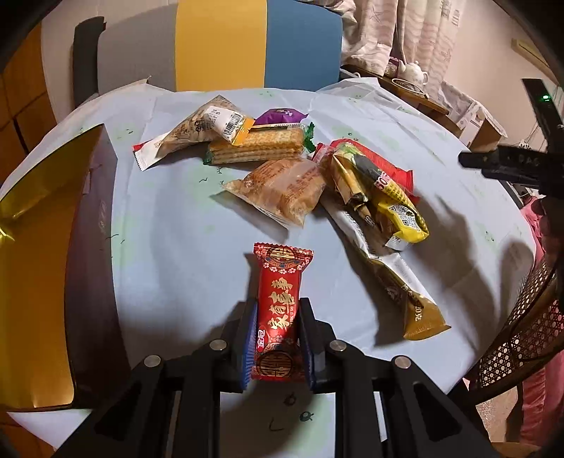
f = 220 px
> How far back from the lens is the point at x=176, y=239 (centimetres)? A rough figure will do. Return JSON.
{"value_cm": 15}
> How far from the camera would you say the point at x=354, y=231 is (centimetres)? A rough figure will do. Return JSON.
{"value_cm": 16}
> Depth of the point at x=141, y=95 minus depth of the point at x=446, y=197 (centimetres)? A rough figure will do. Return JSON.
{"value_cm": 9}
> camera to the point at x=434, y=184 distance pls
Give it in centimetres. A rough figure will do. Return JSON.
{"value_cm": 25}
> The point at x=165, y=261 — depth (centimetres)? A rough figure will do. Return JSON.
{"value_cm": 14}
